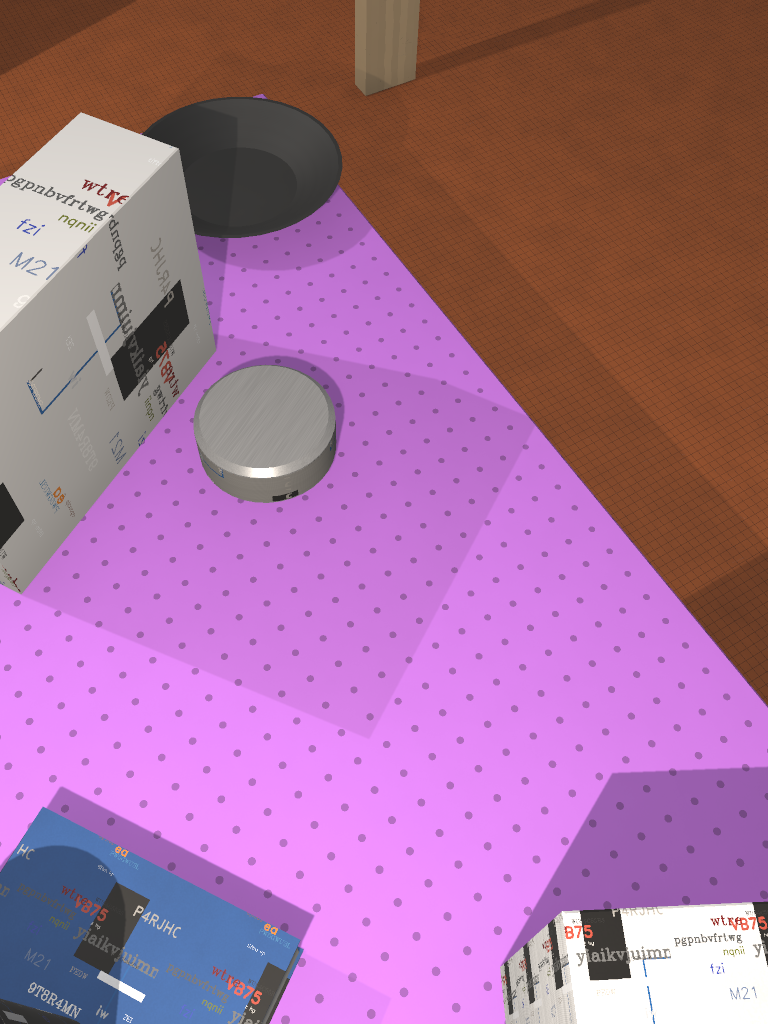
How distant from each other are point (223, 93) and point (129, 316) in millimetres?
1479

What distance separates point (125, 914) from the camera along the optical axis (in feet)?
1.386

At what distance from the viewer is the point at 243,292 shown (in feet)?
2.189

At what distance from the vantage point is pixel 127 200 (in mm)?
480

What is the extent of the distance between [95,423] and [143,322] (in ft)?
0.208

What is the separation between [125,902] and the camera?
42.5cm

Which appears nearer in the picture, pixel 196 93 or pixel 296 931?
pixel 296 931

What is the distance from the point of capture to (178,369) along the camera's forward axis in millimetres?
600

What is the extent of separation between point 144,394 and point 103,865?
0.272 metres

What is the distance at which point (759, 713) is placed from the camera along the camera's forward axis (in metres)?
0.514

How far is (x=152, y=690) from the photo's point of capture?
20.16 inches

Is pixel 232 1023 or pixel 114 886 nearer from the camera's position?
pixel 232 1023

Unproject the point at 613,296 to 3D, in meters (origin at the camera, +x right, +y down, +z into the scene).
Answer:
(0.378, -0.355, 1.566)

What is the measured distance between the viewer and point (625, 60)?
191.0 centimetres

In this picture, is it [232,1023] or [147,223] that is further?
[147,223]

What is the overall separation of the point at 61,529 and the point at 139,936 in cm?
23.4

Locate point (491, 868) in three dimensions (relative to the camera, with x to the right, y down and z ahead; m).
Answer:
(0.053, 0.176, 0.468)

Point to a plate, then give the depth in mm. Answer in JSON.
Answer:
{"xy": [250, 164], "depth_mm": 733}
